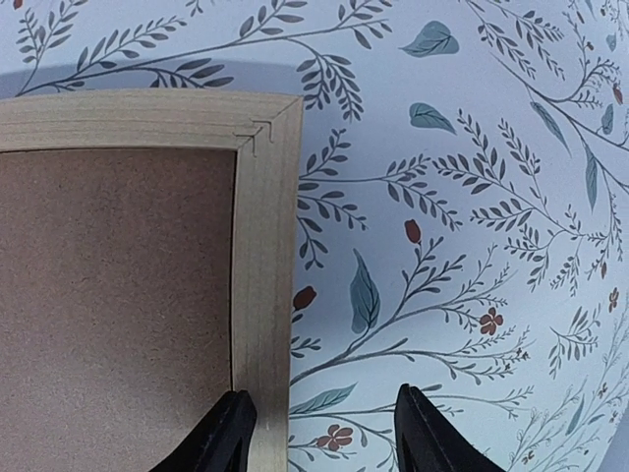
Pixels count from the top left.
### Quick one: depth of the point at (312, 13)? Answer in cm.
11.7

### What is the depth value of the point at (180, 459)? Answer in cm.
5.6

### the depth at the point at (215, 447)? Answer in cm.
6.6

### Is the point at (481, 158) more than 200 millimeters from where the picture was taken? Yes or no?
No

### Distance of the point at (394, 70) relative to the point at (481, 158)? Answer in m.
0.055

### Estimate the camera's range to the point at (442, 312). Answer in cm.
13.6

